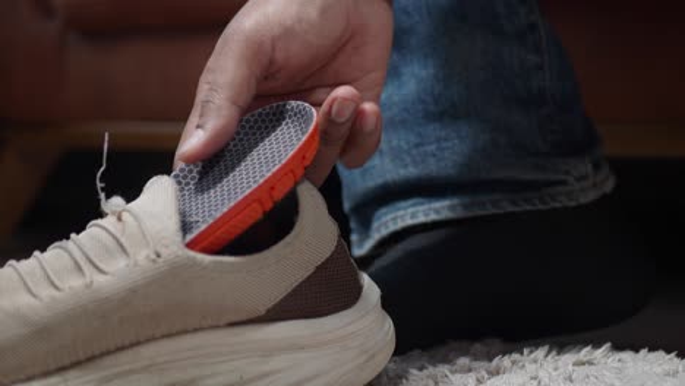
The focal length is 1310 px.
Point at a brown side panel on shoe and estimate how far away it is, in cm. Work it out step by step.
Location: (321, 290)
Edge pixels: (248, 322), (356, 266)
Apparent span = sqrt((356 - 248)^2 + (322 - 266)^2) = 122 px
Physical span ≈ 8.4 cm
Distance from the camera = focal length * physical span / apparent span = 1310 * 8.4 / 122 = 90.2 cm
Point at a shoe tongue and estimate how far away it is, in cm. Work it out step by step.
Location: (160, 208)
Edge pixels: (154, 177), (166, 237)
Apparent span = sqrt((166 - 154)^2 + (237 - 177)^2) = 61 px
Physical span ≈ 4.1 cm
Distance from the camera = focal length * physical span / apparent span = 1310 * 4.1 / 61 = 88.0 cm
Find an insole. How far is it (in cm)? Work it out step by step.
Location: (246, 174)
Edge pixels: (185, 236), (312, 107)
Apparent span = sqrt((312 - 185)^2 + (236 - 107)^2) = 181 px
Physical span ≈ 12.5 cm
Distance from the camera = focal length * physical span / apparent span = 1310 * 12.5 / 181 = 90.5 cm
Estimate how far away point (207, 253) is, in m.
0.876
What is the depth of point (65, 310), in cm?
85.2
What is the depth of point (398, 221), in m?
1.148
